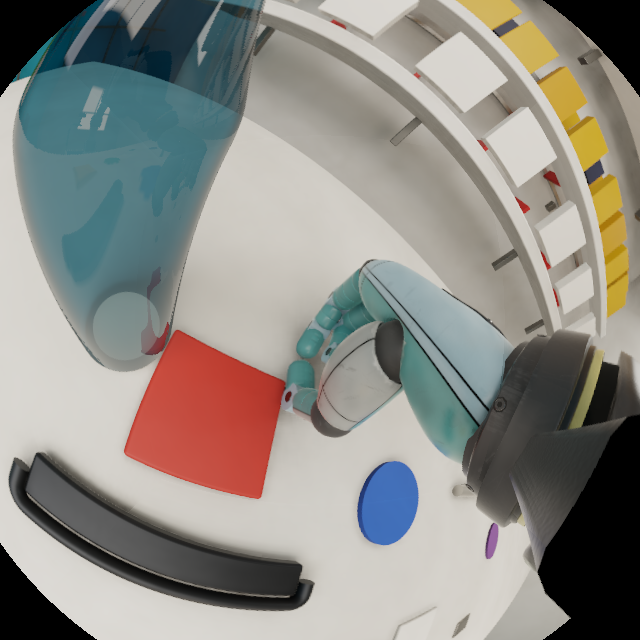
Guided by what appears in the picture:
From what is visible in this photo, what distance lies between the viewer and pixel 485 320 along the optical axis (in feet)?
0.238

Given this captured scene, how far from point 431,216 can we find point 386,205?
0.909 feet

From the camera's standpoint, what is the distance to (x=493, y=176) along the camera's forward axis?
1.702ft

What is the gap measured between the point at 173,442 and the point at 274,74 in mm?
1529

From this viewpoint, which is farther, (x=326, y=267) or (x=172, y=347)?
(x=326, y=267)

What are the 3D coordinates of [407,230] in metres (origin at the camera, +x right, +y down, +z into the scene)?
(0.532, -0.545, 1.292)

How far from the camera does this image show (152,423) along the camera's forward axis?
101 mm

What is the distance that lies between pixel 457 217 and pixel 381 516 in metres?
1.462

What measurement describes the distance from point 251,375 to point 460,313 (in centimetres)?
13.5

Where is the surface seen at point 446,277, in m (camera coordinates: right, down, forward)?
(0.873, -0.293, 1.443)

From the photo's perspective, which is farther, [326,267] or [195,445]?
[326,267]

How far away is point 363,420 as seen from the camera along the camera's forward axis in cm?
10.5

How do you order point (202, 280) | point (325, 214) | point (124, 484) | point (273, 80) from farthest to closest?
point (273, 80) → point (325, 214) → point (202, 280) → point (124, 484)

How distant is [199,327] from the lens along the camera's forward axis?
6.04 inches

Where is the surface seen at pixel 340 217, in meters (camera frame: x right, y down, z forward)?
(0.035, -0.177, 0.380)

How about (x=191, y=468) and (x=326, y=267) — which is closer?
(x=191, y=468)

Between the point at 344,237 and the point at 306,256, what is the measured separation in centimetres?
11.3

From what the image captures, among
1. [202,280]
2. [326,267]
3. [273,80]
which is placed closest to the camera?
[202,280]

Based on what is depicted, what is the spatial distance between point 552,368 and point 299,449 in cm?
16.3

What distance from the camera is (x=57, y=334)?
8.1 centimetres

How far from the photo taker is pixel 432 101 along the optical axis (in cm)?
41.8

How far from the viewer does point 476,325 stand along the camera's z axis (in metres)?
0.066

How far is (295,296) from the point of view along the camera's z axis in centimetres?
22.6
